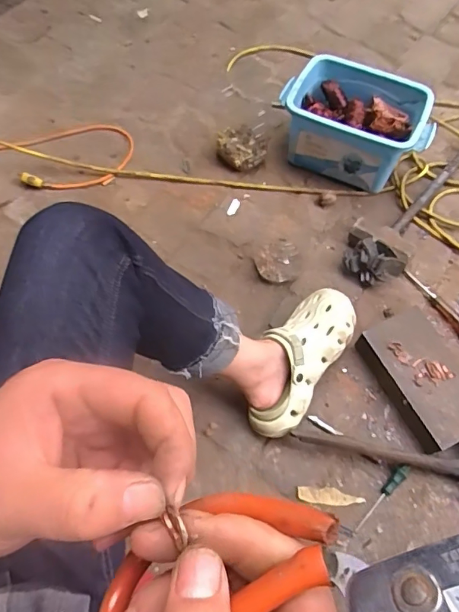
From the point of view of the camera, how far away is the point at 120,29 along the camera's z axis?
3.964 ft

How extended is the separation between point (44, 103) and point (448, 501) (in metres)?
1.159

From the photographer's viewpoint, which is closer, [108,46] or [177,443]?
[177,443]

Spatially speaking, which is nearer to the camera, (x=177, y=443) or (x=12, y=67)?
(x=177, y=443)

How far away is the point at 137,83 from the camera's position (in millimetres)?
1119

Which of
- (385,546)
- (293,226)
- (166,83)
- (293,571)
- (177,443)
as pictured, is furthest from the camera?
(166,83)

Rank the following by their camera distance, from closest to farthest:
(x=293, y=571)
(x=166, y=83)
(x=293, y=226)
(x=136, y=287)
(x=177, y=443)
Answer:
(x=293, y=571), (x=177, y=443), (x=136, y=287), (x=293, y=226), (x=166, y=83)

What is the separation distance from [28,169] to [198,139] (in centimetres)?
37.9

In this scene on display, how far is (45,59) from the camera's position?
46.69 inches

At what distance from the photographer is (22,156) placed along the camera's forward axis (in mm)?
1028

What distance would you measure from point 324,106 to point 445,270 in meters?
0.398

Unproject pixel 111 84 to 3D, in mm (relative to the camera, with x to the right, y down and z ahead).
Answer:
(-284, -531, 1123)

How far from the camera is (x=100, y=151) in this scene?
1035mm

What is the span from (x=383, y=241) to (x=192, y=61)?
666 millimetres

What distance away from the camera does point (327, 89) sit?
956 millimetres

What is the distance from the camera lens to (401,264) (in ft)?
2.773

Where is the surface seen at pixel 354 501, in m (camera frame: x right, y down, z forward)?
(0.193, 0.302, 0.725)

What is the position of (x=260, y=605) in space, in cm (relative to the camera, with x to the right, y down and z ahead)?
(1.0, 9.7, 15.1)

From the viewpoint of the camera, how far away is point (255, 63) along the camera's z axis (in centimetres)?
112.4

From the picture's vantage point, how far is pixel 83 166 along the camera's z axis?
102.0 cm

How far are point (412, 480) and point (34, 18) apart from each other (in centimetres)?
142.0

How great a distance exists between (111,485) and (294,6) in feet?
4.355
